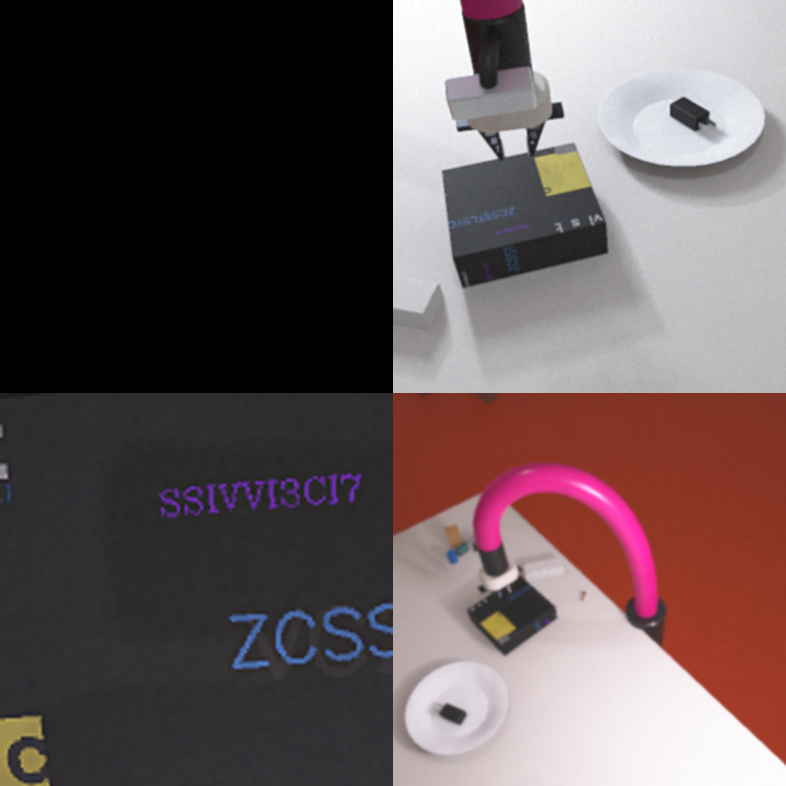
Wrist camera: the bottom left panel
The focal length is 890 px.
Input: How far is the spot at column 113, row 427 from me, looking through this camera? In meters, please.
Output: ~0.144 m
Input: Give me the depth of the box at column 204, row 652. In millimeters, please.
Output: ~150 mm
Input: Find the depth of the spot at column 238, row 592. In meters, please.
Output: ~0.148 m
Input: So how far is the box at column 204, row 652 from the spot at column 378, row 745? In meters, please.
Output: ~0.034 m
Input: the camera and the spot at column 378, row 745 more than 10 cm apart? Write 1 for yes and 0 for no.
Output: 1
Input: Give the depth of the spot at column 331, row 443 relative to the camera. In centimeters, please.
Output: ~14.4 cm
